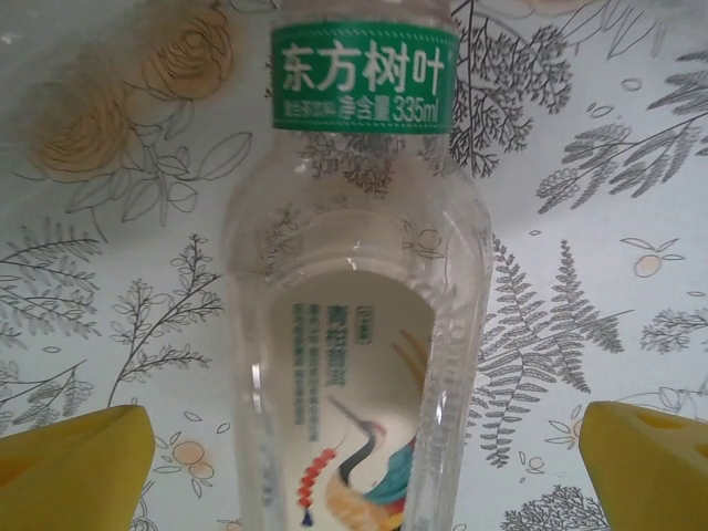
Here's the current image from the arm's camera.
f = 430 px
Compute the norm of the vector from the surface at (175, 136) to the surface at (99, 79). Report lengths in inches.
1.0 in
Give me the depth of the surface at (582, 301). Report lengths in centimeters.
14.5 cm
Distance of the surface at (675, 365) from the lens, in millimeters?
153 mm
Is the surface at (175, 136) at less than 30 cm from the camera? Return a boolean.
True
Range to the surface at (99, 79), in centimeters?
12.1 cm
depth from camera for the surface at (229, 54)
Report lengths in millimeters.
119 mm
